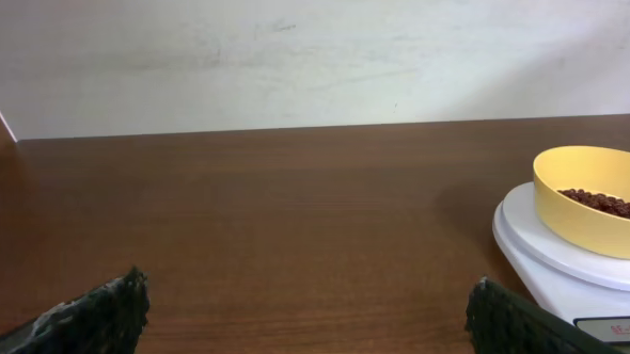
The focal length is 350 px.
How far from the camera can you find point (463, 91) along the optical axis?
0.588 metres

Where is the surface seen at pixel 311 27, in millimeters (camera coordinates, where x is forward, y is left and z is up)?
(536, 6, 233)

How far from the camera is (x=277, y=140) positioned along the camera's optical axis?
0.581 meters

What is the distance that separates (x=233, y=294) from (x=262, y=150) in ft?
0.925

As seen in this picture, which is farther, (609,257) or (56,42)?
(56,42)

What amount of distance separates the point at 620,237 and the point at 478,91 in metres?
0.389

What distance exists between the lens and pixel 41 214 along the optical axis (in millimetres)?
423

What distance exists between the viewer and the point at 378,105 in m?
0.600

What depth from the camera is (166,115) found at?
60.5 cm

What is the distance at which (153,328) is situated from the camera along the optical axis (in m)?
0.280

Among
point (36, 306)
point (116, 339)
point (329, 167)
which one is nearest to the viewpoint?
point (116, 339)

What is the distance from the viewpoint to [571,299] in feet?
0.853

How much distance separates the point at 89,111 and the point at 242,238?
432mm

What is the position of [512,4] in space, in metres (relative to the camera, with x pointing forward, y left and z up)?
(0.520, -0.299, 0.262)

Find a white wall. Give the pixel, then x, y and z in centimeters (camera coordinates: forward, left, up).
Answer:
(313,45), at (54.9, 0.3, 21.0)

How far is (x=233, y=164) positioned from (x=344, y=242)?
0.762 feet

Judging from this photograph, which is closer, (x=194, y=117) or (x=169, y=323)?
(x=169, y=323)

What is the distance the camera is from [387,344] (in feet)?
0.853
